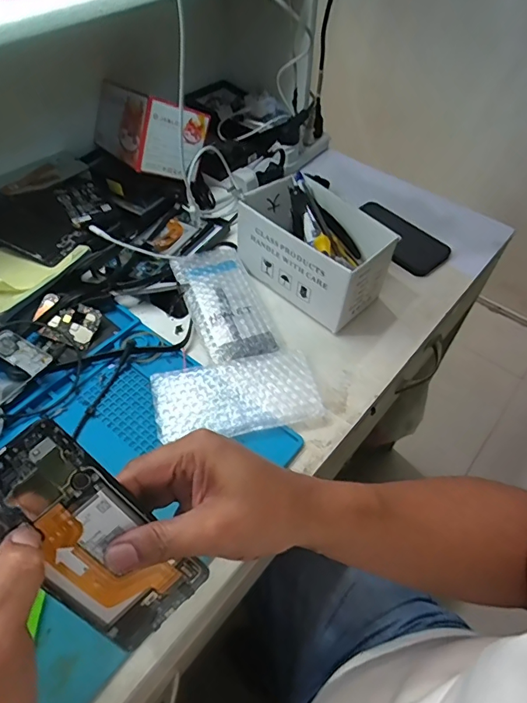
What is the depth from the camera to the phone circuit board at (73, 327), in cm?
51.1
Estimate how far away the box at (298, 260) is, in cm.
56.4
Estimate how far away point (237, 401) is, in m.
0.47
